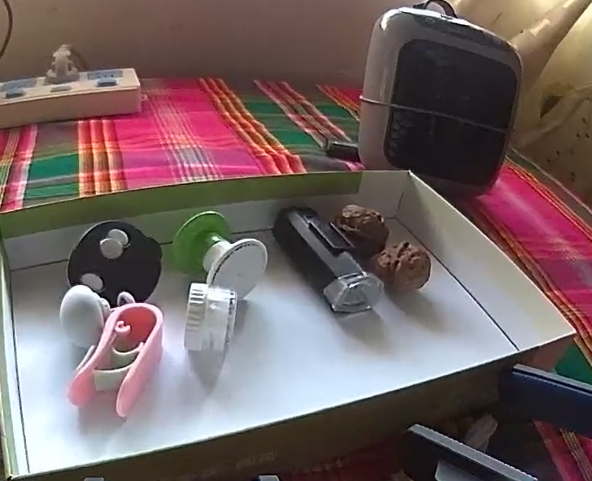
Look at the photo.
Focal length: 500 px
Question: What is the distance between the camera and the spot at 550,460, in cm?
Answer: ~19.1cm

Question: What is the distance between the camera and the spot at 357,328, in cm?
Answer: ~23.1cm

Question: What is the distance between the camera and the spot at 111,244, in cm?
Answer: ~20.6cm

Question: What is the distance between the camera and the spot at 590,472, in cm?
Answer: ~19.0cm

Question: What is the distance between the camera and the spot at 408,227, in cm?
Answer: ~31.7cm

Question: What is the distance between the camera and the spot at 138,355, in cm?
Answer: ~16.8cm

